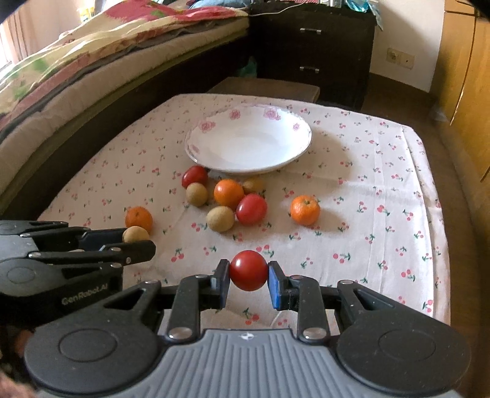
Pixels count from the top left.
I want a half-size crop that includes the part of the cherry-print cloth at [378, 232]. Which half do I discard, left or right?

left

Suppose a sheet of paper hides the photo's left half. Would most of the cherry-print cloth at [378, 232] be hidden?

no

